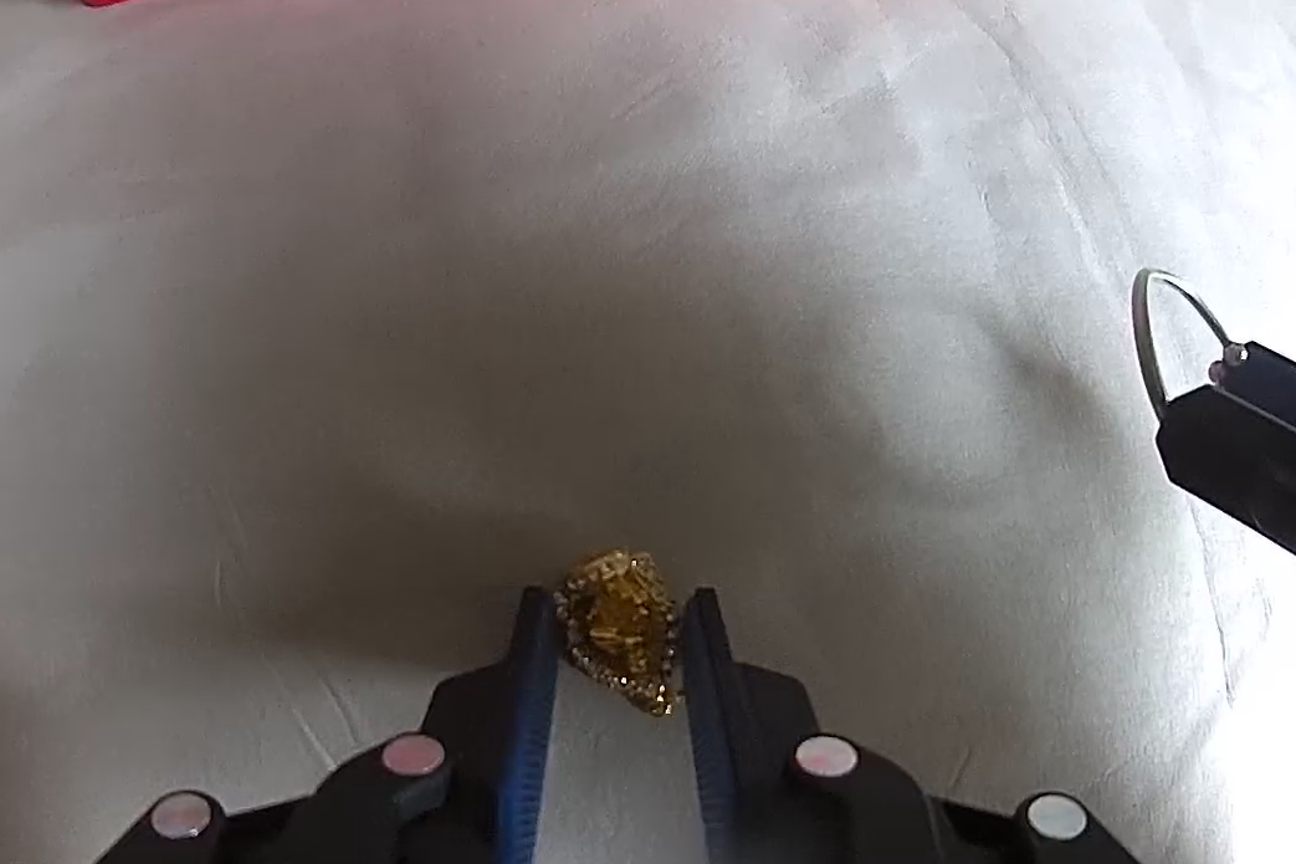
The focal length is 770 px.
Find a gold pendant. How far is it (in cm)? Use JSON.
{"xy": [618, 614], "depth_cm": 12.5}
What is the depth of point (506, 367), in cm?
13.9
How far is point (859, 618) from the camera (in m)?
0.135
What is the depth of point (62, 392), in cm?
12.4
